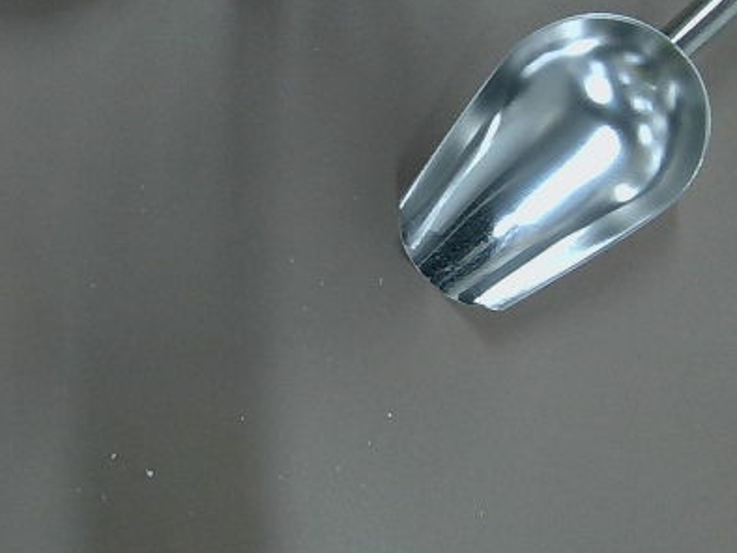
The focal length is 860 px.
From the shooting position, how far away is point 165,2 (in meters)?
0.42

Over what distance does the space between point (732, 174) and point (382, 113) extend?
6.69 inches

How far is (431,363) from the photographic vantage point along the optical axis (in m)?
0.42

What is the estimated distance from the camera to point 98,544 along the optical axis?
1.340 ft

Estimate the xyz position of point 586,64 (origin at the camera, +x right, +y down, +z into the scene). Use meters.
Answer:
(0.099, -0.097, 0.400)

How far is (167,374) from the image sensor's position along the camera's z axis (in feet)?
1.36

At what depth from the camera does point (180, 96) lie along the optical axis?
42.3 centimetres

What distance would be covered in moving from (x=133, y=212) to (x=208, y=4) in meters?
0.11

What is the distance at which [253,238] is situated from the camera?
0.42m

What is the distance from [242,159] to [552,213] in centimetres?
15.0

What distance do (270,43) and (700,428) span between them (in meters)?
0.28

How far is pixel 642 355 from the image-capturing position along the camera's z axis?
42.2 centimetres

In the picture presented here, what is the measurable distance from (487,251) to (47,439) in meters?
0.23

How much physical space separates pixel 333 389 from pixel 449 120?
0.14 meters

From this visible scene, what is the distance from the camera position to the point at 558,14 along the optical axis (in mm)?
431

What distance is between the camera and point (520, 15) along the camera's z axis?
0.43 metres

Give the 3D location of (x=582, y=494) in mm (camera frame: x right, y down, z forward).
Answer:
(99, 101, 418)

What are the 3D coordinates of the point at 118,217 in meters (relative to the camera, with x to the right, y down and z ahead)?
(-0.123, -0.029, 0.418)
